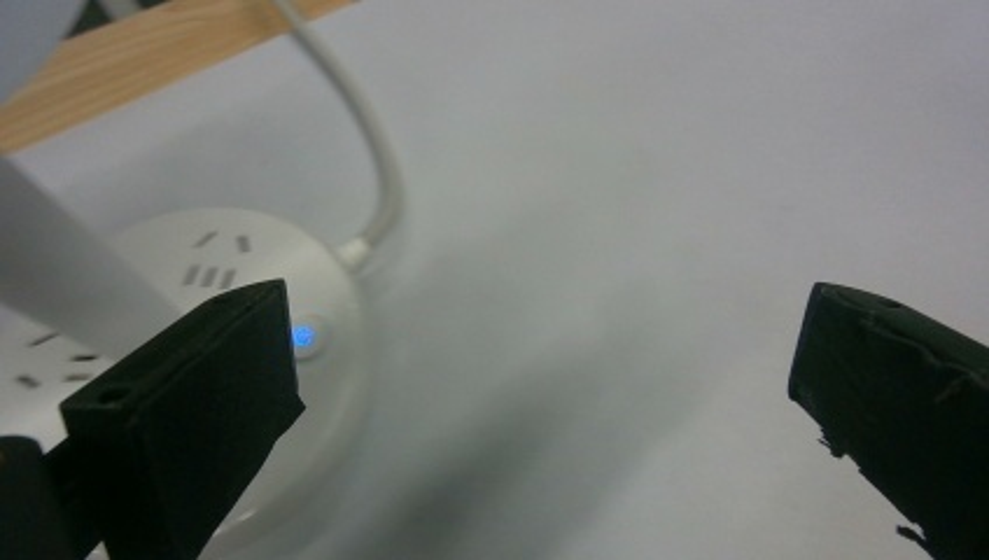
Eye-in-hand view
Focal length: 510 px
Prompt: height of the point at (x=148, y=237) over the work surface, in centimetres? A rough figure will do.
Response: 3 centimeters

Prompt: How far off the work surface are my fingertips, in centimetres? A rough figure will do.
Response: 8 centimeters

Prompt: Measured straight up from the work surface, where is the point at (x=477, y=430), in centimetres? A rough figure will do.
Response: 0 centimeters

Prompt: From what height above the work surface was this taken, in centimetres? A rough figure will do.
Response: 19 centimeters

